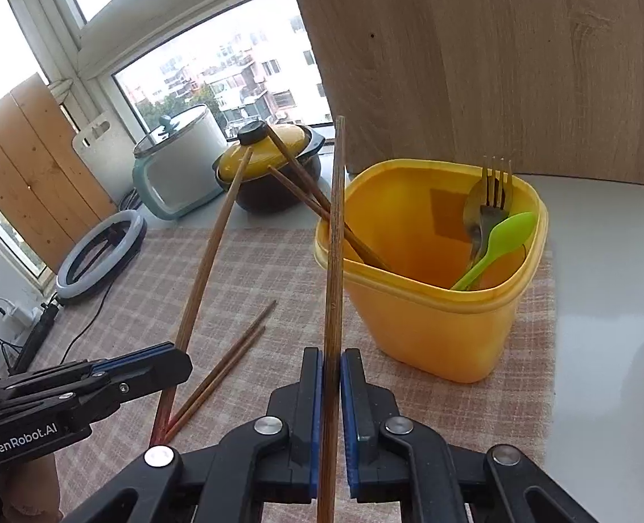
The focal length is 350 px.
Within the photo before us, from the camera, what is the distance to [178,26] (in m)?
0.513

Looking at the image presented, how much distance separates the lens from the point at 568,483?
17.3 centimetres

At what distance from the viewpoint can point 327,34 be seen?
397 millimetres

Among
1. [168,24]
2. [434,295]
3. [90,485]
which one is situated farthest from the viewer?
[168,24]

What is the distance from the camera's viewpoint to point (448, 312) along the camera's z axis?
0.177 m

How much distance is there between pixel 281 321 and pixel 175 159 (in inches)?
14.44

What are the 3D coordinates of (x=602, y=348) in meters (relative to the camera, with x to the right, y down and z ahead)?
(0.251, 0.077, 0.232)

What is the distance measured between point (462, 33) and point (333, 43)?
0.171m

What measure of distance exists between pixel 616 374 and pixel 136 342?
0.564 m

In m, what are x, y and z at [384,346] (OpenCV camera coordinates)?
(0.054, 0.073, 0.293)

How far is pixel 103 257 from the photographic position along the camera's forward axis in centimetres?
63.3

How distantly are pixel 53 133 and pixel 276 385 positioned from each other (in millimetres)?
771

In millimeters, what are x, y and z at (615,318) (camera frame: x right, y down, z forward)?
(280, 53, 243)

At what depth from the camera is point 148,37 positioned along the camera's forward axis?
526 millimetres

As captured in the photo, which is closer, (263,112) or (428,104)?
(428,104)

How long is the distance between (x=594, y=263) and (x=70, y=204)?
3.203 feet

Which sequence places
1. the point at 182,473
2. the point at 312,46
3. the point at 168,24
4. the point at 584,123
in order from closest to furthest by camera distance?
1. the point at 182,473
2. the point at 584,123
3. the point at 312,46
4. the point at 168,24

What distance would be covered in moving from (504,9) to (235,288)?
48.3 centimetres

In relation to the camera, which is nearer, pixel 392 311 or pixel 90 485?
pixel 392 311

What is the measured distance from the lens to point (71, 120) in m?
0.692

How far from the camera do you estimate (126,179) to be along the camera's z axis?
2.648ft

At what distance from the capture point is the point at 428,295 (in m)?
0.175

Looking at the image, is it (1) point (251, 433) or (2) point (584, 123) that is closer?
(1) point (251, 433)
